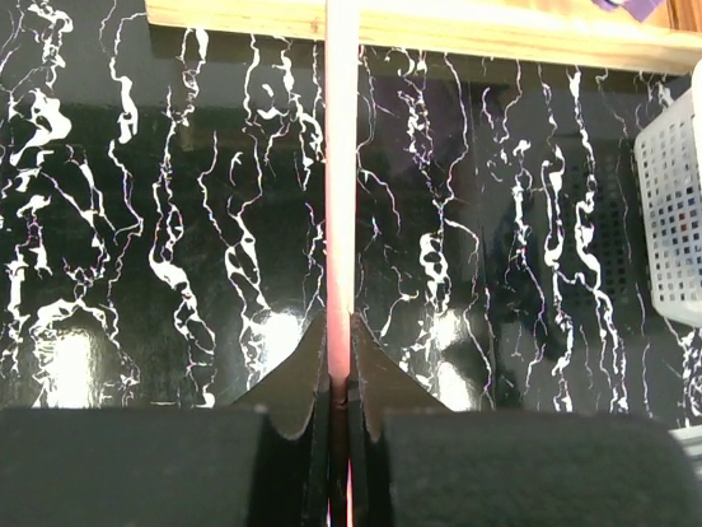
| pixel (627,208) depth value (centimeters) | 51.0 |
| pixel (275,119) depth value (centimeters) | 40.7 |
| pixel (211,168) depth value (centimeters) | 38.7 |
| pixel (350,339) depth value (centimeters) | 11.4 |
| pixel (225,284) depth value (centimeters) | 38.0 |
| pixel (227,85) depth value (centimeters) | 39.8 |
